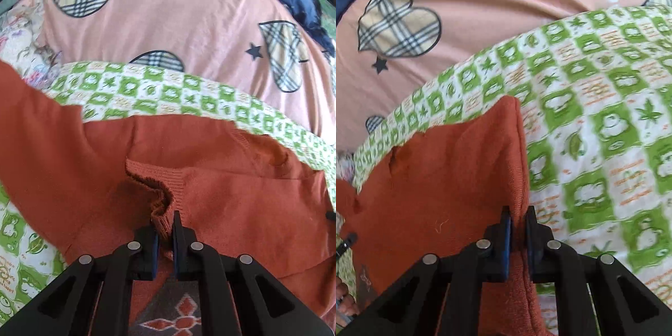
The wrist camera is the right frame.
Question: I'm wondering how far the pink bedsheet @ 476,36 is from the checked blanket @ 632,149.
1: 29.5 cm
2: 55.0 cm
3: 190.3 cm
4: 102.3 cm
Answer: 1

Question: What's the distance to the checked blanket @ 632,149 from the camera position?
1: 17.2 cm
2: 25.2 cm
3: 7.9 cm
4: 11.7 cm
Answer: 4

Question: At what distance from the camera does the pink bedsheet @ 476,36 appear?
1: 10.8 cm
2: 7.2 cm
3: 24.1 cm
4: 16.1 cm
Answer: 3

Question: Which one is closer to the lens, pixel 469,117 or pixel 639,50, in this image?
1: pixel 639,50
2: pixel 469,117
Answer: 1

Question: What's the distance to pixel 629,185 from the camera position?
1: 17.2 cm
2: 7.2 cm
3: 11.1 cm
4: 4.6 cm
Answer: 3

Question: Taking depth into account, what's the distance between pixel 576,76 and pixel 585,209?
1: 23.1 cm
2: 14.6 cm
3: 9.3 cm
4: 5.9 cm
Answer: 2

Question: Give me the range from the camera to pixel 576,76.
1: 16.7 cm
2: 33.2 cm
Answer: 1

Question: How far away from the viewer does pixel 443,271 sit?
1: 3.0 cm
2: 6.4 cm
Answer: 2

